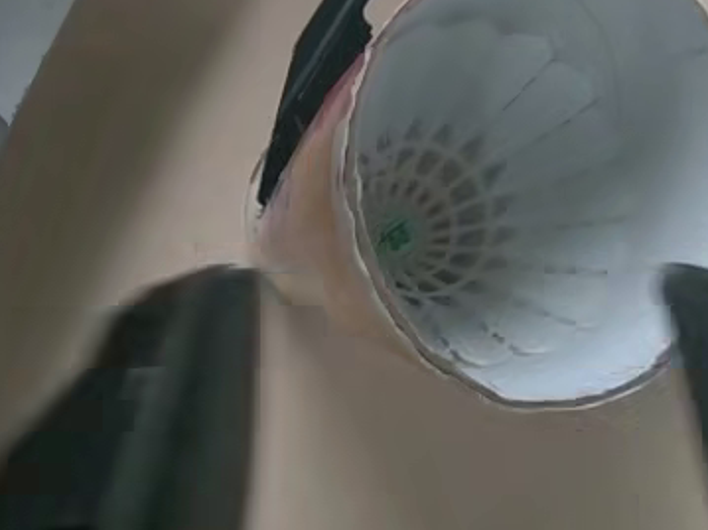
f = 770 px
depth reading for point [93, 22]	0.249 m.
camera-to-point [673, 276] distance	0.098 m.
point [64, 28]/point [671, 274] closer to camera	Point [671, 274].
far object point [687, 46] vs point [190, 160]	Point [190, 160].
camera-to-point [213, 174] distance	0.241 m.
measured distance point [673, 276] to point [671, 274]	0.001 m.
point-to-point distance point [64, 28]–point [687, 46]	0.194 m.
